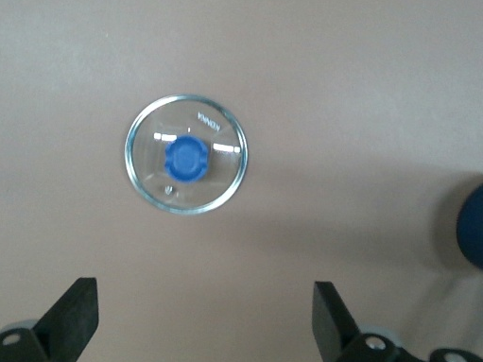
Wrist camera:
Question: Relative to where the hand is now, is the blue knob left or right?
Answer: left

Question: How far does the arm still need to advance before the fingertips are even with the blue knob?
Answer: approximately 31.0 cm

